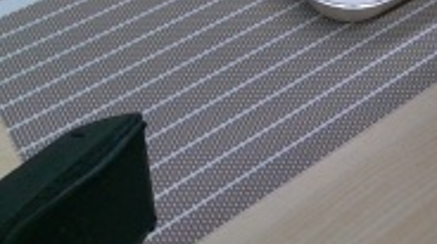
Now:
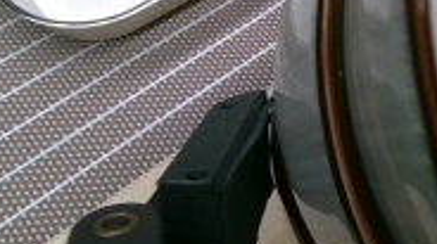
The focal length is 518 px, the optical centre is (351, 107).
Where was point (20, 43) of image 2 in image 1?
[298, 22]
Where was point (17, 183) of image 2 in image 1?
[312, 111]
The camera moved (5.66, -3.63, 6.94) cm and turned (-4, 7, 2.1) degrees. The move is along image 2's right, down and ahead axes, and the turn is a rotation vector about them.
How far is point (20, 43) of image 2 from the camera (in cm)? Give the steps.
Same point in image 1: (298, 22)
Lens distortion: small
With the camera's turn undone = (298, 22) rotated by (4, -7, -2.1) degrees = (228, -15)
Shift in x = 228 - 20 = 208 px
Pixels from centre = 228 - 351 = -123 px
Depth = (focal length * move right - pixels from centre * move ahead) / shift = (518 * 5.66 - (-123) * 6.94) / 208 = (2931.88 - (-853.62)) / 208 = 3785.5 / 208 = 18.2 cm
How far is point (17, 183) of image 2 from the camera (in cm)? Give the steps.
Same point in image 1: (312, 111)
Lens distortion: small
With the camera's turn undone = (312, 111) rotated by (4, -7, -2.1) degrees = (247, 77)
Shift in x = 247 - 17 = 230 px
Pixels from centre = 247 - 351 = -104 px
Depth = (focal length * move right - pixels from centre * move ahead) / shift = (518 * 5.66 - (-104) * 6.94) / 230 = (2931.88 - (-721.76)) / 230 = 3653.64 / 230 = 15.9 cm
